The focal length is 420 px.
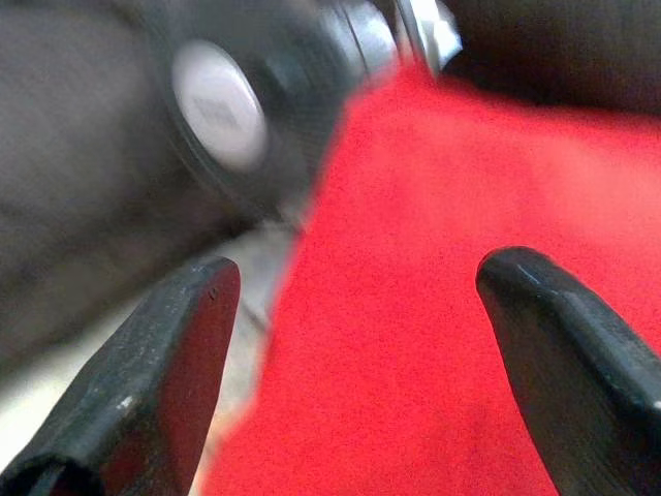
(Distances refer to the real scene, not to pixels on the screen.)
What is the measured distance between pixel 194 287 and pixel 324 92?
0.323 m

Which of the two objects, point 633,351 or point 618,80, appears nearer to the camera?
point 633,351

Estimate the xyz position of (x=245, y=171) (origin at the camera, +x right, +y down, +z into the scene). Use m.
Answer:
(-0.087, -0.075, 0.413)

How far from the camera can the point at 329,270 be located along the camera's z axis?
0.282 m

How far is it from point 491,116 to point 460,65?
6.4cm

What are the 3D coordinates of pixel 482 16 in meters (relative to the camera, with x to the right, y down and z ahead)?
(0.090, -0.139, 0.251)

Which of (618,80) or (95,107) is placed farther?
(95,107)

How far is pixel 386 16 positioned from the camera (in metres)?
0.337

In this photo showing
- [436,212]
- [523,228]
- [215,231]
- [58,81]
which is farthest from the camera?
[215,231]

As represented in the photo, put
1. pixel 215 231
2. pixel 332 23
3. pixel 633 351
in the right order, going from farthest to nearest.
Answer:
1. pixel 215 231
2. pixel 332 23
3. pixel 633 351

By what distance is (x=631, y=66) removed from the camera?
0.208m

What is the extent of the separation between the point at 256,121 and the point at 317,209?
112mm

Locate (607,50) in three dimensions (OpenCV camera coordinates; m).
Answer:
(0.139, -0.100, 0.211)

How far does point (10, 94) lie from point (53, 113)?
40 millimetres

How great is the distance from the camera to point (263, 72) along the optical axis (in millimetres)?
355

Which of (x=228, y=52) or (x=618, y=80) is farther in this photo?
(x=228, y=52)

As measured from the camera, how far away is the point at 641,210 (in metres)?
0.186

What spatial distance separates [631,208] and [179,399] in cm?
20.5

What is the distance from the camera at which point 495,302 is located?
9.5cm

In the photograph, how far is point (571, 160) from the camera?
21.1 cm

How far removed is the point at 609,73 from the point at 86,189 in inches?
20.81

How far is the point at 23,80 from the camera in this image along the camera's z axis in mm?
454

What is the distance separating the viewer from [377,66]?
0.358 meters
